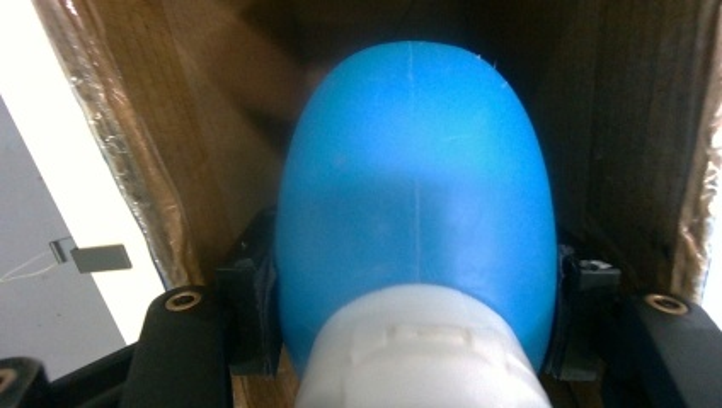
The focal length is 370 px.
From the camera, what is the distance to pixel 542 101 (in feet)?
0.389

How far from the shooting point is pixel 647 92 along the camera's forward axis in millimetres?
69

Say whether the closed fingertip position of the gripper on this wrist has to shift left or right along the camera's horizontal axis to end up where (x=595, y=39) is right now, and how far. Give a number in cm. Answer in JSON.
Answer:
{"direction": "right", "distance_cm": 4.5}

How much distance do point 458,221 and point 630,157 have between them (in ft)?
0.143

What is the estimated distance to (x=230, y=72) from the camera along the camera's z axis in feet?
0.354

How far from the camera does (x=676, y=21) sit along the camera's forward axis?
6.1cm

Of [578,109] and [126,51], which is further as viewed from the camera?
[578,109]

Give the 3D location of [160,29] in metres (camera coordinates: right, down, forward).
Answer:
(-0.042, -0.037, 0.077)

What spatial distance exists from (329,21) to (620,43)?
0.507 feet

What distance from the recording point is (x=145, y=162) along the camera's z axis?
6.7 cm

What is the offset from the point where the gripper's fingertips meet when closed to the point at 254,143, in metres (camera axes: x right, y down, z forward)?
(-0.044, -0.027, 0.006)

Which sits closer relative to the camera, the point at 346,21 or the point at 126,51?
the point at 126,51

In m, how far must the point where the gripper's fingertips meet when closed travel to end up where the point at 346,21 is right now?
0.136

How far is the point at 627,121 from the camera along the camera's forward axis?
0.077 m

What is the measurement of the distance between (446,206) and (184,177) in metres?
0.054

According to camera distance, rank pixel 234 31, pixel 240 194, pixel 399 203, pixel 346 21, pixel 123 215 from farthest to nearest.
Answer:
pixel 123 215, pixel 346 21, pixel 234 31, pixel 240 194, pixel 399 203

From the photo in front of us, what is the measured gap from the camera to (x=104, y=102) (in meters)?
0.061

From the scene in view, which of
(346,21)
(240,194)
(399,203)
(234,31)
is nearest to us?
(399,203)

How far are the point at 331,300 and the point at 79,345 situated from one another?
1498 mm

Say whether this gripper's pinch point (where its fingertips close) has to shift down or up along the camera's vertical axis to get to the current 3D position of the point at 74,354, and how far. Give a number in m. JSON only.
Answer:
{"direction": "down", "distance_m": 0.483}

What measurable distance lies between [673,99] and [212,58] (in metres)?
0.102

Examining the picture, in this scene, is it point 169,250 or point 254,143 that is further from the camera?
point 254,143

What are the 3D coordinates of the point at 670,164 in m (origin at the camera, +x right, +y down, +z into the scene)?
(0.056, -0.007, 0.067)

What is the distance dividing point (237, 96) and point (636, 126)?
0.333 ft

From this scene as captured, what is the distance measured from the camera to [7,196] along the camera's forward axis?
998mm

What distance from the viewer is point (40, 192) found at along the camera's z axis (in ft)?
3.249

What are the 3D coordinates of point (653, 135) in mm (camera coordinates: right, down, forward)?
(55, -13, 70)
